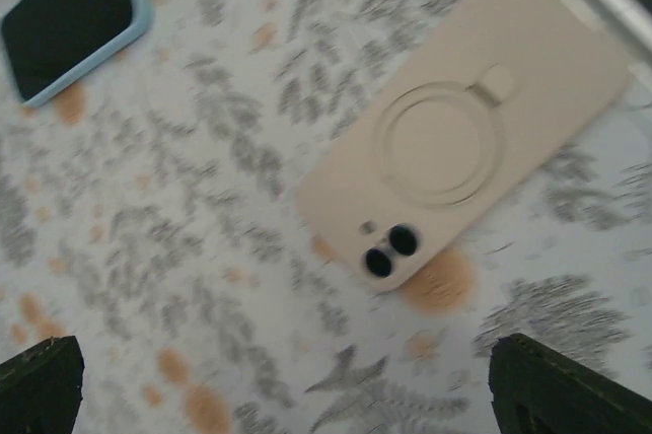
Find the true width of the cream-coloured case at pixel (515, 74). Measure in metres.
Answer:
approx. 0.075 meters
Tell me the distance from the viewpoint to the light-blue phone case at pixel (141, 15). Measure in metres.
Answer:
approx. 0.280 meters
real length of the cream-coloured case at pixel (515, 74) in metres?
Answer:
approx. 0.151 meters
